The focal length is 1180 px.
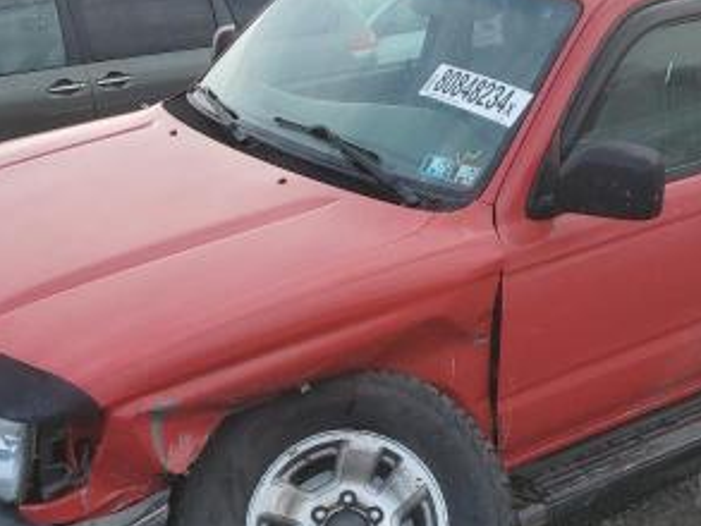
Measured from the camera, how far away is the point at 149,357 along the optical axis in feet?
8.71

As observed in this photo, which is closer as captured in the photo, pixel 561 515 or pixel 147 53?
pixel 561 515

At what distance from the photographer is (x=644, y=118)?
11.5 feet

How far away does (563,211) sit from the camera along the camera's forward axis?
10.4 ft

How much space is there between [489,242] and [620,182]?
1.23 feet

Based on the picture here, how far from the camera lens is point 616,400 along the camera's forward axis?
3.61 metres

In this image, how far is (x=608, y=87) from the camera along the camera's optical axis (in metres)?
3.40

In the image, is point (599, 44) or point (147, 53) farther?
point (147, 53)

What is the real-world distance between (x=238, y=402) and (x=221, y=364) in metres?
0.11

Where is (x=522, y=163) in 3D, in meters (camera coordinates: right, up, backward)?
(0.47, 0.27, -3.21)

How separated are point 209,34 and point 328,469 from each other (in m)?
5.58

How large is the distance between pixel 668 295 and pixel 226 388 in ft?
4.96

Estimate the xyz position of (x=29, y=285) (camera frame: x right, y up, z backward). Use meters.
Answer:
(-0.76, -0.06, -2.89)

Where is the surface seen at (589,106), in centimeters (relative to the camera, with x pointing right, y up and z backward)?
(68, 44, -335)

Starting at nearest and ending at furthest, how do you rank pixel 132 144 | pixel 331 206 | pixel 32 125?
pixel 331 206
pixel 132 144
pixel 32 125

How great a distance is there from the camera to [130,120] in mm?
4136

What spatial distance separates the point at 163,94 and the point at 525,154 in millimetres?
4876

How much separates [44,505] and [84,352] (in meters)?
0.35

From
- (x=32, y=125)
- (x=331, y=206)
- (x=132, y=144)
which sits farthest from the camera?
(x=32, y=125)

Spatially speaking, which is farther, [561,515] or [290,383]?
[561,515]

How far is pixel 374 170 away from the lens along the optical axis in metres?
3.34

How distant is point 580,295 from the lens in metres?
3.34

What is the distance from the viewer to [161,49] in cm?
793
